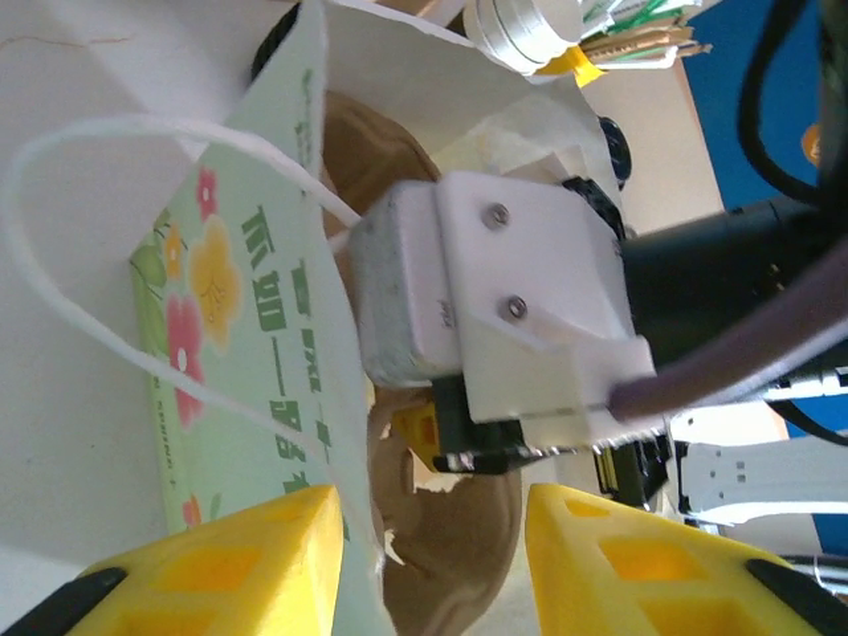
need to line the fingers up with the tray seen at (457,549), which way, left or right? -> Right.
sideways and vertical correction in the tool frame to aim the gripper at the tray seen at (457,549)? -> 1.2 cm to the right, 11.6 cm down.
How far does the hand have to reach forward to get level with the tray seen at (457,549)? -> 9.0 cm.
